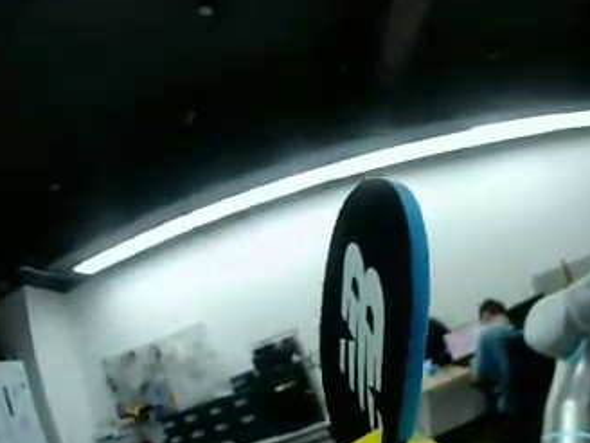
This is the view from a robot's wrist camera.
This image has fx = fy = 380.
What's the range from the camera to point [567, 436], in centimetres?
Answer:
40.0 centimetres.
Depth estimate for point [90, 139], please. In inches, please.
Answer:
111.6 inches.
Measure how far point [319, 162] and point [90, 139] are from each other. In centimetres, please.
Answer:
195.3 centimetres.
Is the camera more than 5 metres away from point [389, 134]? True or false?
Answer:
False.
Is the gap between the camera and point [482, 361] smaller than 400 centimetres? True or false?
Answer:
True.
